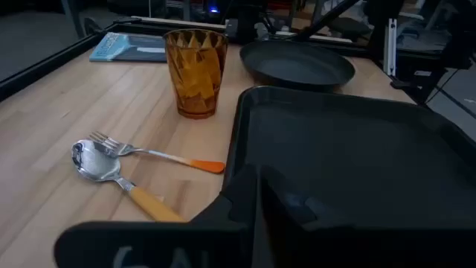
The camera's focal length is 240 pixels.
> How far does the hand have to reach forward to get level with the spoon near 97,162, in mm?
Around 137 mm.
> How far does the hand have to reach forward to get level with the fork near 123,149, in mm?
Around 178 mm.
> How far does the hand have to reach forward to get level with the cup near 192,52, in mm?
Around 229 mm.
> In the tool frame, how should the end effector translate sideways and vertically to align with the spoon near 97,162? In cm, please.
16.6 cm to the left / 6.0 cm down.
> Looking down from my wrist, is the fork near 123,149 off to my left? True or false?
True.
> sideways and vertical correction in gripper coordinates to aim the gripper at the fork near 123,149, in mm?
157 mm to the left / 61 mm down.
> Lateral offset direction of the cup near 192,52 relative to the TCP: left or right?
Left.
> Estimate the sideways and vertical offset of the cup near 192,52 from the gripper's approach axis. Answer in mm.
72 mm to the left / 52 mm up.
